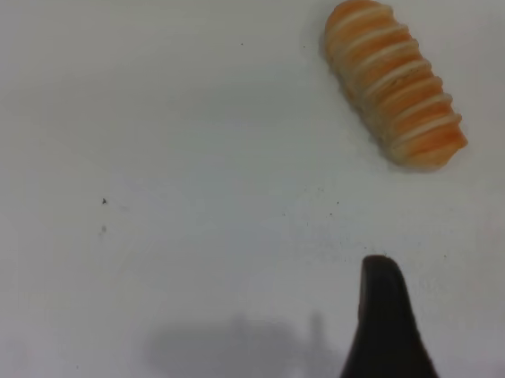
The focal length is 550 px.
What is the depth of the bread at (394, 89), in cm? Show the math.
True span ≈ 14.7 cm
Edge pixels: (340, 3), (442, 165)
Span in pixels = √((442 − 340)² + (165 − 3)²) = 191 px
Distance = focal length × true span ÷ span in pixels = 550 × 14.7 ÷ 191 = 42.3 cm
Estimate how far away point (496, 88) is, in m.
0.45
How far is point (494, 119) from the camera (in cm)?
44.2
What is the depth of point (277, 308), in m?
0.39
